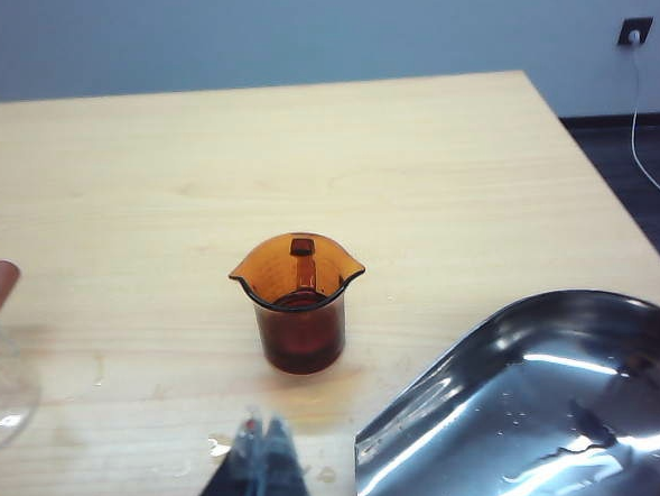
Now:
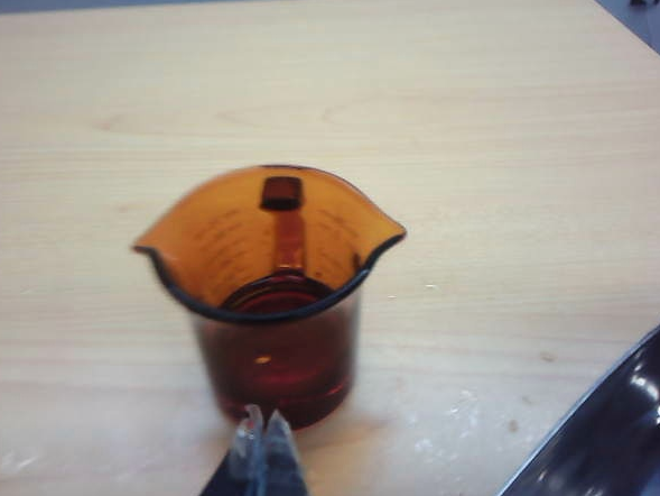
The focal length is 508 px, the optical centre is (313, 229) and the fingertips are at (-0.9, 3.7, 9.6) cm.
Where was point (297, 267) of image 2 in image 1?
[311, 286]
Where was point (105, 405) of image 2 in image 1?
[207, 362]
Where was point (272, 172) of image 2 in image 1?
[297, 236]
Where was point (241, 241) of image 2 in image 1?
[280, 272]
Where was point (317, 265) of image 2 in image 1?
[321, 285]
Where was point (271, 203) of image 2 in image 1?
[296, 252]
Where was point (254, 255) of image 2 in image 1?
[287, 279]
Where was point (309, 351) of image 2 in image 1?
[317, 328]
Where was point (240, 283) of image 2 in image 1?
[280, 294]
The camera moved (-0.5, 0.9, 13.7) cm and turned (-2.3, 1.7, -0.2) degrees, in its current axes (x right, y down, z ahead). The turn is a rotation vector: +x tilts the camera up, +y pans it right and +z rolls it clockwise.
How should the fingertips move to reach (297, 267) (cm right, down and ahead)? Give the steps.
Match in image 1: (311, 286)
Lens distortion: small
Without the rotation = (311, 286) rotated by (2.3, -1.7, 0.2) degrees = (296, 265)
Shift in y = 265 - 267 = -2 px, too small to triangulate
Depth by eye ~ 17.4 cm
Right of the camera = (x - centre x) * depth / focal length = (297 - 313) * 17.4 / 508 = -0.5 cm
Down from the camera = (y - centre y) * depth / focal length = (267 - 229) * 17.4 / 508 = 1.3 cm
From the fingertips = (right, down, depth) - fingertips = (-0.5, 1.3, 17.4) - (-0.9, 3.7, 9.6) = (0.4, -2.4, 7.8) cm
If I closed now, would that point be between the fingertips? no
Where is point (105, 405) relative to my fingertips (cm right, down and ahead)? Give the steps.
Match in image 1: (207, 362)
Lens distortion: small
Without the rotation = (207, 362) rotated by (2.3, -1.7, 0.2) degrees = (192, 341)
Shift in x = 192 - 105 = 87 px
Pixels from centre = 192 - 313 = -121 px
Depth = (focal length * move right - pixels from centre * move ahead) / shift = (508 * (-0.5) - (-121) * 13.7) / 87 = (-254 - (-1657.7)) / 87 = 1403.7 / 87 = 16.1 cm
Right of the camera = (x - centre x) * depth / focal length = (105 - 313) * 16.1 / 508 = -6.6 cm
Down from the camera = (y - centre y) * depth / focal length = (405 - 229) * 16.1 / 508 = 5.6 cm
From the fingertips = (right, down, depth) - fingertips = (-6.6, 5.6, 16.1) - (-0.9, 3.7, 9.6) = (-5.7, 1.9, 6.5) cm
If I closed now, would that point be between the fingertips? no
